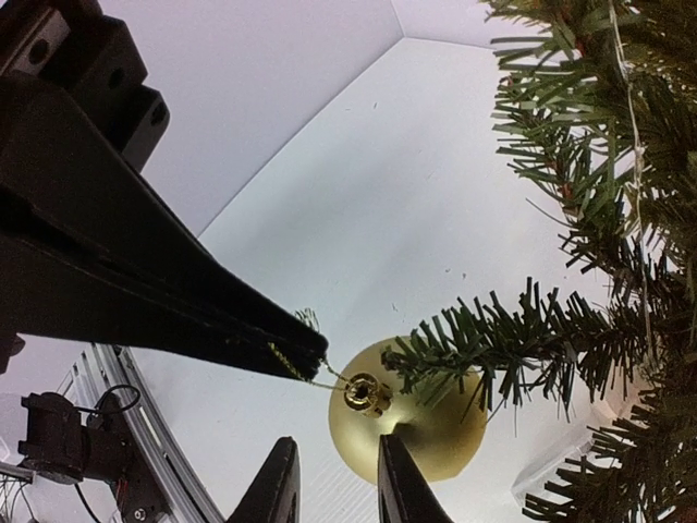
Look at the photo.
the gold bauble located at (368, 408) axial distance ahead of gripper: 1.2 centimetres
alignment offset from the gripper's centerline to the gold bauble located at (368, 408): right by 0.9 centimetres, up by 0.6 centimetres
